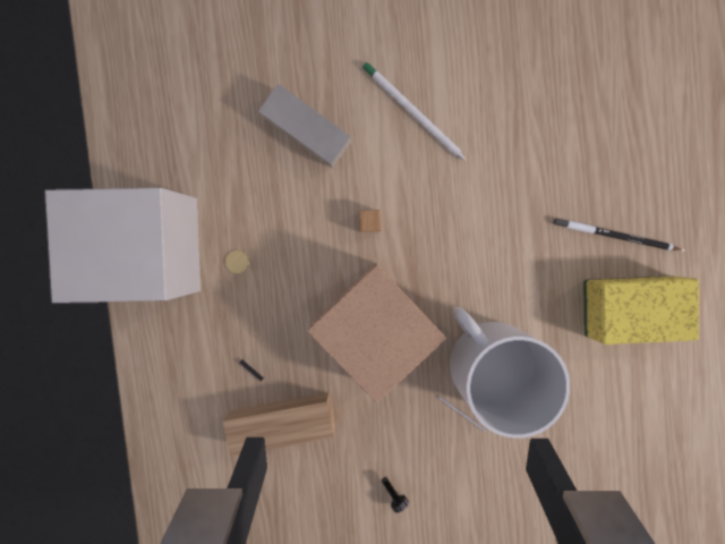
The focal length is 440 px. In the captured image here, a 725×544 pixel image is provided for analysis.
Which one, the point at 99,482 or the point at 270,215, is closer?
the point at 270,215

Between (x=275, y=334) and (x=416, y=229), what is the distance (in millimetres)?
186

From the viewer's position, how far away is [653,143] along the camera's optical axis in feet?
1.504

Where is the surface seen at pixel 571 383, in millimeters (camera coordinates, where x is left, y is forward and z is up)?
(-223, 473, -119)

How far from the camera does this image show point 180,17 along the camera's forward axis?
45.3cm

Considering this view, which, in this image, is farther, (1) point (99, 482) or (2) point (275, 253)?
(1) point (99, 482)

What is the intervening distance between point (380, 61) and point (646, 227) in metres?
0.326

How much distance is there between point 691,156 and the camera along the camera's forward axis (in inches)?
18.07

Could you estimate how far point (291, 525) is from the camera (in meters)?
0.483

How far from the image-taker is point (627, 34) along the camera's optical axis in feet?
1.484

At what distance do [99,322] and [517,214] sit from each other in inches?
49.87

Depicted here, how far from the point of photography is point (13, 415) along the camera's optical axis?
4.305 ft

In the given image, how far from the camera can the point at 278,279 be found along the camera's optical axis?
0.468m

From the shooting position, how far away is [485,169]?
46.0 cm

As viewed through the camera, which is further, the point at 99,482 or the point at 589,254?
the point at 99,482

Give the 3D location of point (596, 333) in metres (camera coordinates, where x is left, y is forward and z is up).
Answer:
(-0.235, 0.444, -0.062)

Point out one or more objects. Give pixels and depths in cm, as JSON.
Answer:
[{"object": "cube", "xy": [369, 220], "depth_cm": 44.3}, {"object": "bolt", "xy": [398, 499], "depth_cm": 46.8}, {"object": "mug", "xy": [508, 377], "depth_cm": 46.9}, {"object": "block", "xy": [281, 423], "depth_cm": 44.7}, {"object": "box", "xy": [376, 332], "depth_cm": 41.0}, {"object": "coin", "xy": [237, 262], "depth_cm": 46.5}]

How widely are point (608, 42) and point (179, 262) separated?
481 millimetres
